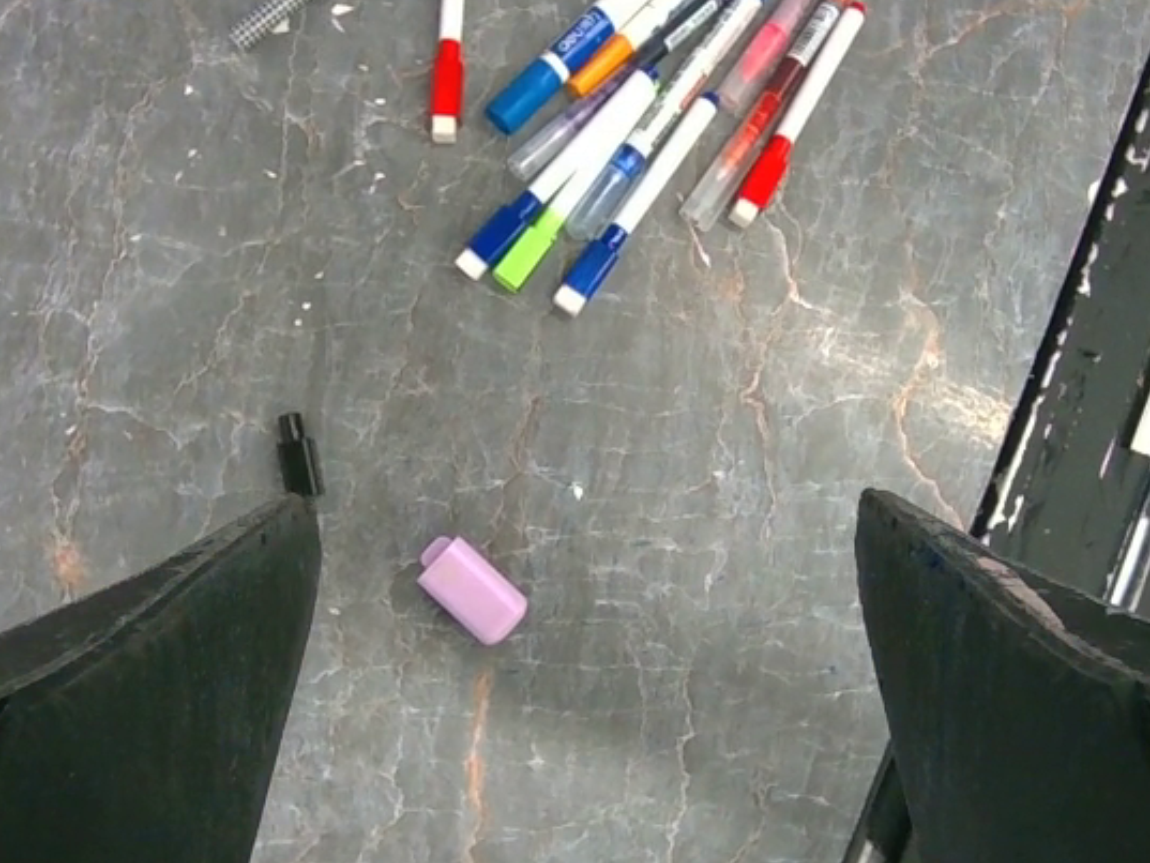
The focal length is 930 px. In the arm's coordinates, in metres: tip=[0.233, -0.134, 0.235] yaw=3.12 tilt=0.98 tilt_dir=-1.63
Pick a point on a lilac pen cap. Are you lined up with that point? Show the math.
Lilac pen cap: at (463, 583)
Where the gripper would land if it went straight down: (555, 498)
Error right in the image ~ -0.034 m
Error up in the image ~ -0.032 m
Image right, in the arm's axes = (cos(yaw), sin(yaw)) = (cos(3.12), sin(3.12)) = (-1.000, 0.022)
Image up, in the arm's axes = (-sin(yaw), cos(yaw)) = (-0.022, -1.000)
Move = error right * image right + error up * image up = -0.034 * (-1.000, 0.022) + (-0.032) * (-0.022, -1.000) = (0.035, 0.031) m
Goal = tip + move = (0.233, -0.134) + (0.035, 0.031) = (0.268, -0.103) m
Length of the move = sqrt(0.035**2 + 0.031**2) = 0.047 m
Lined up (within 0.02 m)? 0.047 >= 0.02, so no
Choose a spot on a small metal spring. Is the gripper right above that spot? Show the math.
Small metal spring: at (288, 1)
Where the gripper would land if it went straight down: (555, 498)
Error right in the image ~ -0.109 m
Error up in the image ~ 0.203 m
Image right, in the arm's axes = (cos(yaw), sin(yaw)) = (cos(3.12), sin(3.12)) = (-1.000, 0.022)
Image up, in the arm's axes = (-sin(yaw), cos(yaw)) = (-0.022, -1.000)
Move = error right * image right + error up * image up = -0.109 * (-1.000, 0.022) + 0.203 * (-0.022, -1.000) = (0.105, -0.205) m
Goal = tip + move = (0.233, -0.134) + (0.105, -0.205) = (0.338, -0.339) m
Length of the move = sqrt(0.105**2 + (-0.205)**2) = 0.230 m
Lined up (within 0.02 m)? 0.230 >= 0.02, so no
